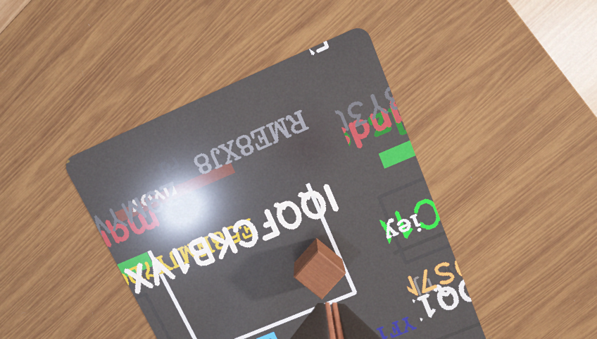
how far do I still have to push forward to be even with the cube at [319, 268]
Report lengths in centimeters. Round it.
The cube at [319, 268] is 18 centimeters ahead.
